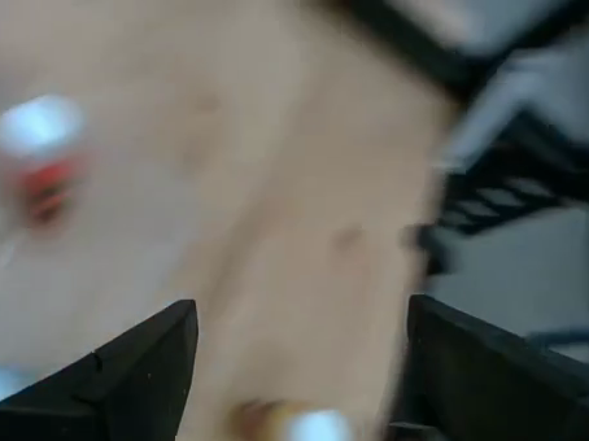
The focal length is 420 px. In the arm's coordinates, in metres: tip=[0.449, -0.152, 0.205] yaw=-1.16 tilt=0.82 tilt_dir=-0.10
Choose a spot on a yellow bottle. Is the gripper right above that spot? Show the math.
Yellow bottle: at (289, 428)
Spot straight below the gripper: (138, 356)
Gap right in the image: about 0.076 m
Gap up in the image: about -0.042 m
Image right, in the arm's axes = (cos(yaw), sin(yaw)) = (cos(-1.16), sin(-1.16)) = (0.399, -0.917)
Image up, in the arm's axes = (-sin(yaw), cos(yaw)) = (0.917, 0.399)
Move = gap right * image right + gap up * image up = 0.076 * (0.399, -0.917) + (-0.042) * (0.917, 0.399) = (-0.008, -0.086) m
Goal = tip + move = (0.449, -0.152) + (-0.008, -0.086) = (0.441, -0.238) m
Length of the move = sqrt((-0.008)^2 + (-0.086)^2) = 0.086 m
Lined up (within 0.02 m)? 0.086 >= 0.02, so no
